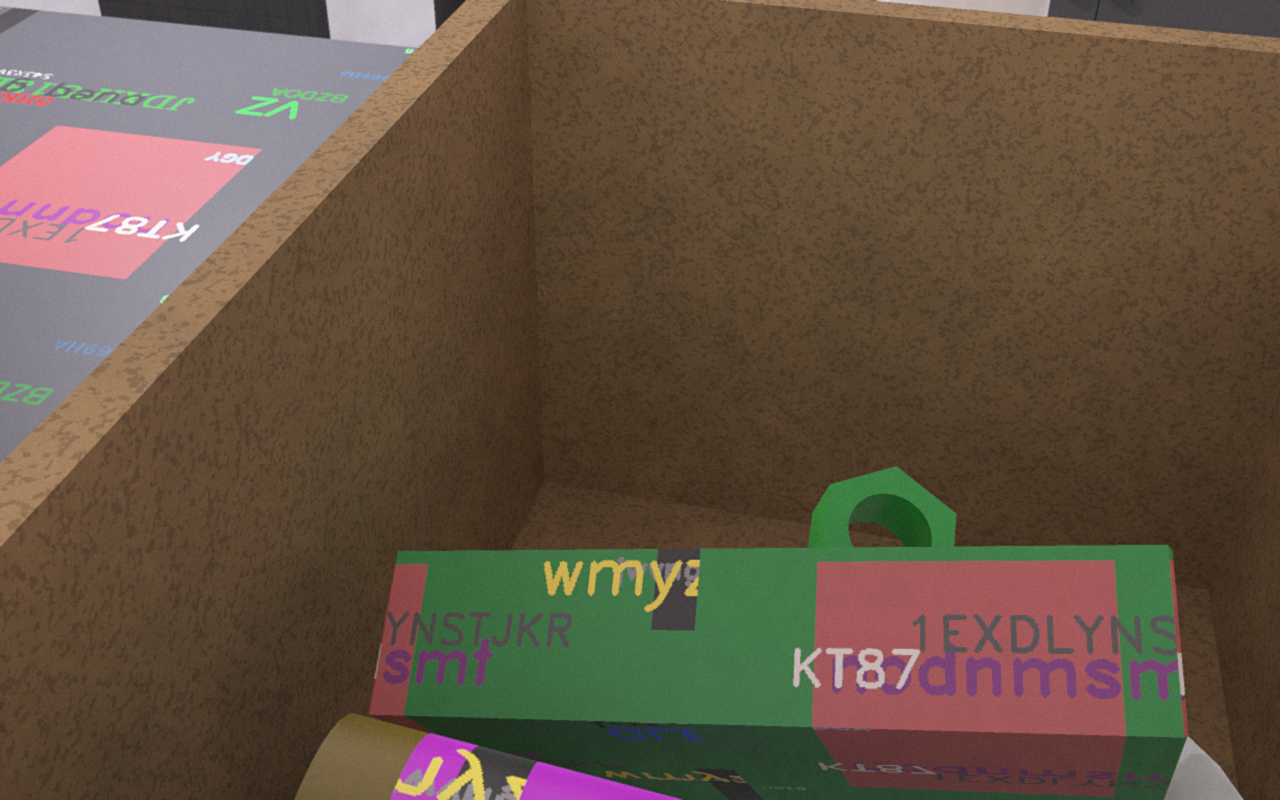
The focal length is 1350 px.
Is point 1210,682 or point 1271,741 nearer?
point 1271,741

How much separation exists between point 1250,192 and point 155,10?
1864 millimetres

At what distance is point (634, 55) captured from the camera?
464mm

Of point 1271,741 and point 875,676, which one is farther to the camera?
point 1271,741

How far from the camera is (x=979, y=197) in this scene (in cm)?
46.4

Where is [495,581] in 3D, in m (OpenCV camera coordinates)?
(-0.032, 0.040, 0.302)

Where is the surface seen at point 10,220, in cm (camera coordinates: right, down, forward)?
(-36.0, -10.3, 77.4)

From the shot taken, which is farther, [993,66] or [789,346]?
[789,346]

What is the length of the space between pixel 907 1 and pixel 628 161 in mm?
179

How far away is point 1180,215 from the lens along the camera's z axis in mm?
451

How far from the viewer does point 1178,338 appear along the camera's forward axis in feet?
1.56

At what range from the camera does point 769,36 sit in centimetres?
44.9

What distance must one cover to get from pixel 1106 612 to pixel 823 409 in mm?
269

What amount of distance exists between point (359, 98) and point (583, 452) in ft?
1.48

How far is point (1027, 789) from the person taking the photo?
30.6 cm

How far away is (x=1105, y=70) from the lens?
430 millimetres

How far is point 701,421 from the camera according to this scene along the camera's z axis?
54.6cm

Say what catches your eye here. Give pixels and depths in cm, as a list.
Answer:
- box (801, 668): 27.5 cm
